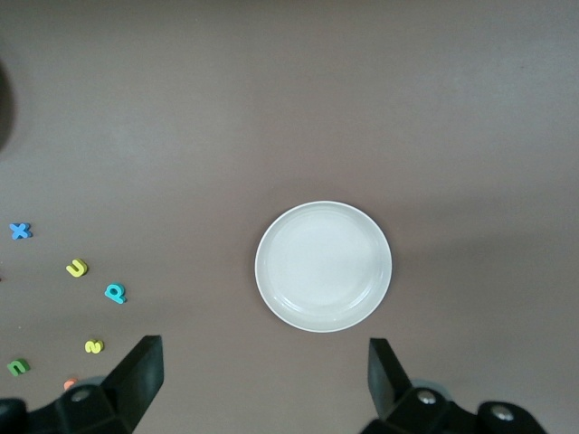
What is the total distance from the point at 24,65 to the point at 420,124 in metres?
0.566

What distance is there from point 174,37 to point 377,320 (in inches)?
20.13

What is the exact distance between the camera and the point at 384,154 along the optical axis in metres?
0.503

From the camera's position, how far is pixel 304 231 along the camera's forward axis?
51.8cm

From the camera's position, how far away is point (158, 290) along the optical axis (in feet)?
1.787

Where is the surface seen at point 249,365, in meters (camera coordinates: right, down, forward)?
(-0.069, 0.238, 0.564)

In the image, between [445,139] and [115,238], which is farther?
[115,238]

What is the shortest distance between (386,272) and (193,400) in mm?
382

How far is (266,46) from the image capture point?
1.578ft

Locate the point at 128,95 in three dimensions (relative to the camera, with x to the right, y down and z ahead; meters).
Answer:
(-0.232, -0.175, 0.495)

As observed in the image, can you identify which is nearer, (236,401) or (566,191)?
(566,191)

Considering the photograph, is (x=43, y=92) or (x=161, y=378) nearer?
(x=161, y=378)

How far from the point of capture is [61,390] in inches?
22.76

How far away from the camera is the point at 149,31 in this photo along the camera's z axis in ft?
1.576

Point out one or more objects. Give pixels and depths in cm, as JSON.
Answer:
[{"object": "beige plate", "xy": [323, 266], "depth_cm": 52.9}]

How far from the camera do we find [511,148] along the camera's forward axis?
49.8 cm

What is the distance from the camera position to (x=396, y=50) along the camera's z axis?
479 millimetres

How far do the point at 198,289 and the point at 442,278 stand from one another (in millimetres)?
376
